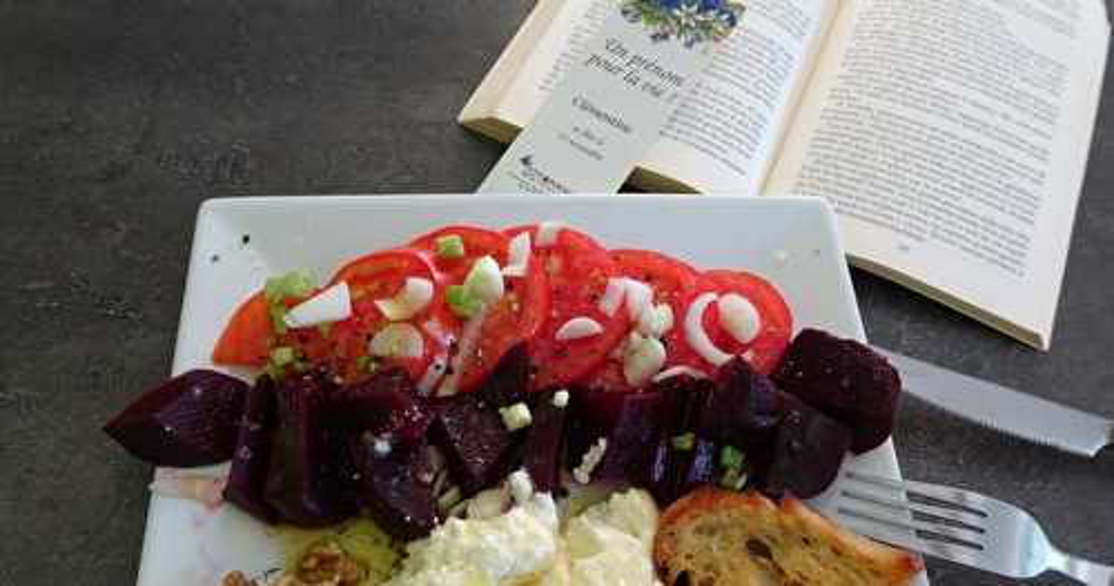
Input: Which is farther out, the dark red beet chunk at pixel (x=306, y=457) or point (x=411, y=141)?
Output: point (x=411, y=141)
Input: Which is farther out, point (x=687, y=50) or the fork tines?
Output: point (x=687, y=50)
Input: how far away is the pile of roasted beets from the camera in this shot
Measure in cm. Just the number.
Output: 52.6
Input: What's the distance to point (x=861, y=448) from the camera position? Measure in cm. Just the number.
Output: 54.8
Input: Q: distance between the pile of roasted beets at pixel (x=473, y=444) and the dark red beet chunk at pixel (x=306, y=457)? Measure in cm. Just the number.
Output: 5.3
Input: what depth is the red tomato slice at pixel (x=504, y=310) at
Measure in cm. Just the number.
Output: 54.7
